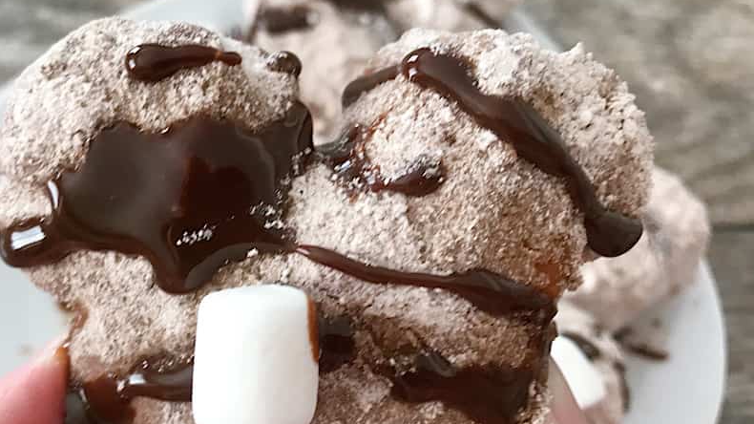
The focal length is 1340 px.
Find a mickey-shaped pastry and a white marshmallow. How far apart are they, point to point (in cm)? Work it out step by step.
Mickey-shaped pastry: pixel (341, 233), depth ≈ 14.1 cm
White marshmallow: pixel (255, 365), depth ≈ 13.5 cm
Difference in the image plane ≈ 1.6 cm
Depth difference = 14.1 - 13.5 = 0.6 cm
Total distance = √(difference in the image plane² + depth difference²) = √(1.6² + 0.6²) = 1.7 cm
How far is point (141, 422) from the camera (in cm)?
14.9
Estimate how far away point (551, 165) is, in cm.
14.1
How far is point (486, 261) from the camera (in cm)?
14.1
